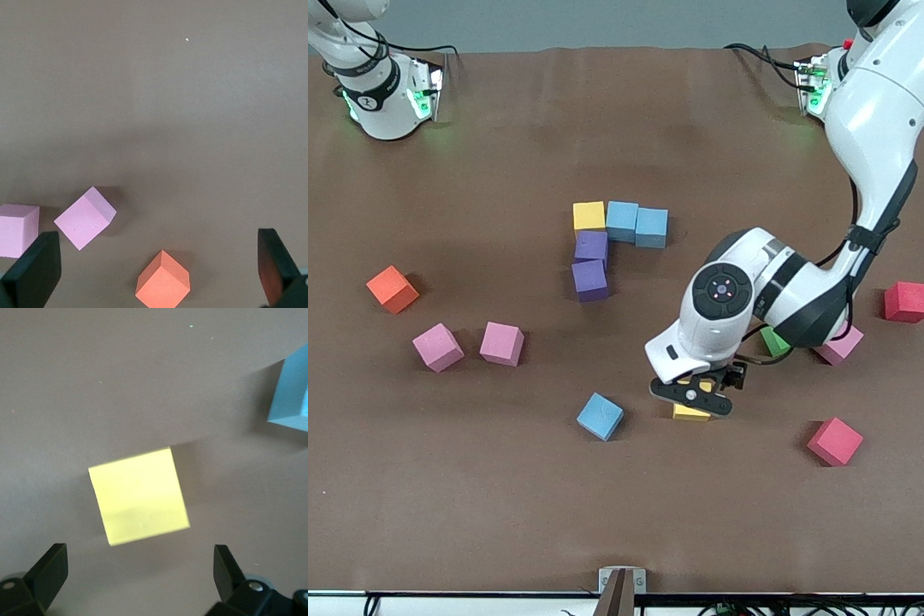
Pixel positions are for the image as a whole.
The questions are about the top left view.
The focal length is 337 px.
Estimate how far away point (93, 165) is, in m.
0.561
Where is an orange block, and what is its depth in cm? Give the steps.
Position in the image: (162, 290)
Opposite edges: (145, 305), (180, 264)
Size in the image = sqrt((180 - 145)**2 + (305 - 264)**2) = 54 px
Actual size ~ 7.9 cm
Distance = focal length * actual size / size in the image = 337 * 7.9 / 54 = 49.3 cm
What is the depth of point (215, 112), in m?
0.558
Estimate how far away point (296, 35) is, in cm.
55.4
